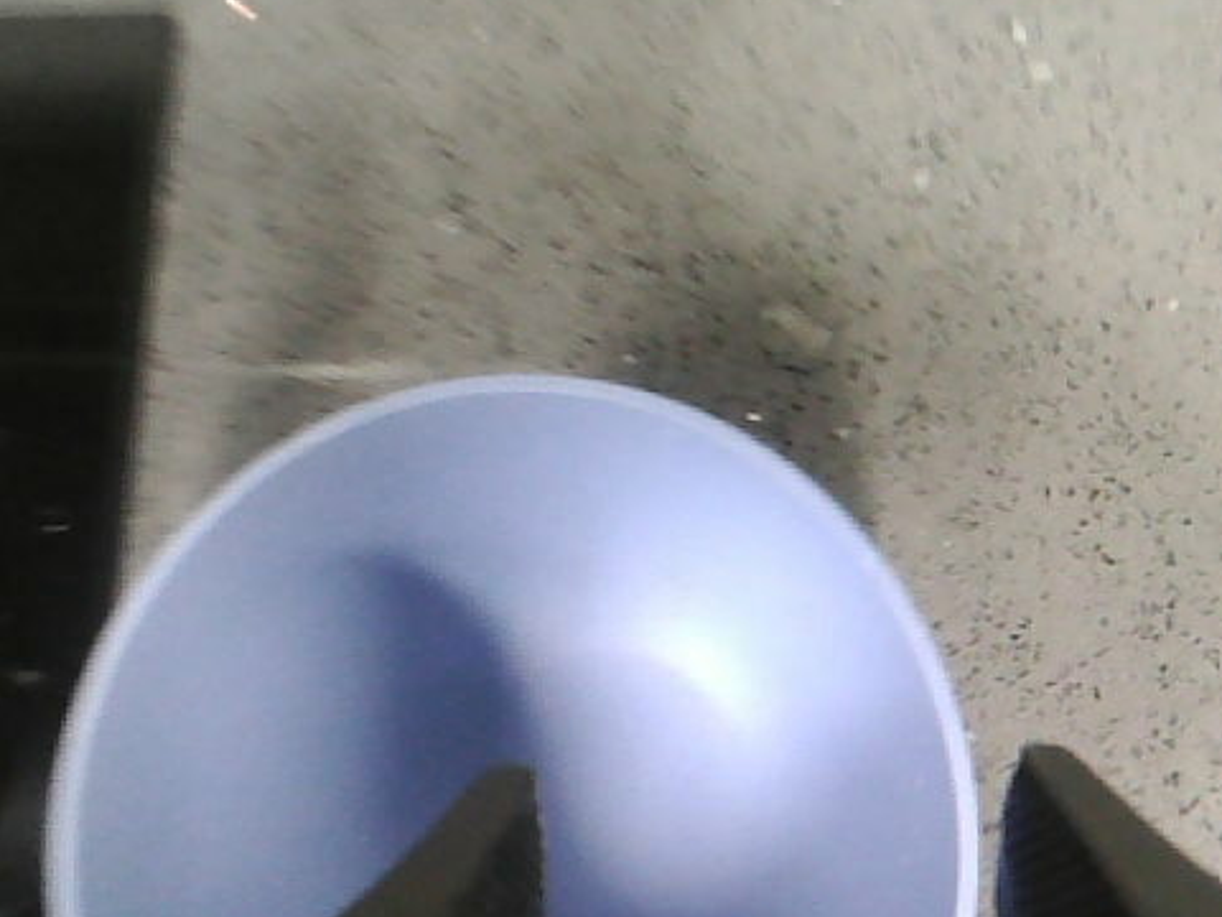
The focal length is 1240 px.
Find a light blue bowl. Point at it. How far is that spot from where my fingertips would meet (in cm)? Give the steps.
Where the fingertips would meet: pixel (788, 846), depth: about 11.7 cm
Light blue bowl: pixel (558, 574), depth: about 25.3 cm
Ahead = object depth - fingertip depth = 25.3 - 11.7 = 13.6 cm
Right of the fingertips: about -4.6 cm
Down from the fingertips: about -1.8 cm
Distance = sqrt(ahead^2 + right^2 + down^2) = sqrt(13.6^2 + (-4.6)^2 + (-1.8)^2) = 14.5 cm
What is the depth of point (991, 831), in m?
0.26
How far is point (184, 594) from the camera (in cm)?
21.1
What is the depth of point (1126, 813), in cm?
9.9
